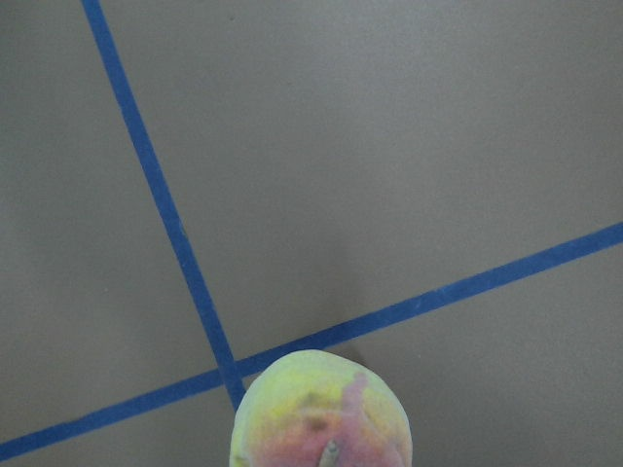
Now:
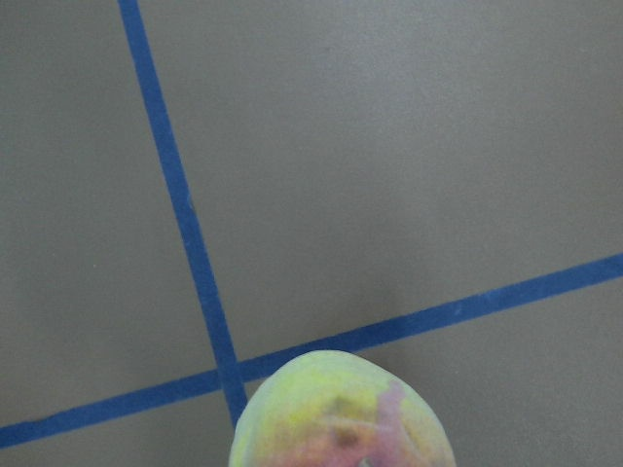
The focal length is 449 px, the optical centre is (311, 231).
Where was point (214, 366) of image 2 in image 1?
[216, 366]
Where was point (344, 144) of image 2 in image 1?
[310, 167]
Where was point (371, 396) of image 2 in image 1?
[337, 389]
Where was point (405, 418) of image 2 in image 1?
[366, 404]
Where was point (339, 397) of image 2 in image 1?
[310, 392]
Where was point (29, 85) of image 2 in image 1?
[32, 134]
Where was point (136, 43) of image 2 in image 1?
[121, 89]
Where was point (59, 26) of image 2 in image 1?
[52, 79]
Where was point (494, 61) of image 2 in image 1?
[438, 82]
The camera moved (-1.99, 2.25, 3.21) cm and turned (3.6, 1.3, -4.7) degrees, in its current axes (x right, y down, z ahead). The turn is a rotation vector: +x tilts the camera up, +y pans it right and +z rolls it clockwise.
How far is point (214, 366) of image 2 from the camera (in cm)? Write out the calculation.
In image 1: (216, 366)
Lens distortion: small
Without the rotation = (216, 366) rotated by (-3.6, -1.3, 4.7) degrees = (191, 389)
Parallax in x = 191 - 214 = -23 px
Pixels from centre = 191 - 311 = -120 px
Depth = (focal length × move right - pixels from centre × move ahead) / parallax = (449 × (-1.99) - (-120) × 3.21) / (-23) = (-893.51 - (-385.2)) / (-23) = -508.31 / (-23) = 22.1 cm
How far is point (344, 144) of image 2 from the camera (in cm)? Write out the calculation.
In image 1: (310, 167)
Lens distortion: small
Without the rotation = (310, 167) rotated by (-3.6, -1.3, 4.7) degrees = (304, 195)
Parallax in y = 195 - 144 = 51 px
Pixels from centre = 195 - 231 = -36 px
Depth = (focal length × move down - pixels from centre × move ahead) / parallax = (449 × 2.25 - (-36) × 3.21) / 51 = (1010.25 - (-115.56)) / 51 = 1125.81 / 51 = 22.1 cm
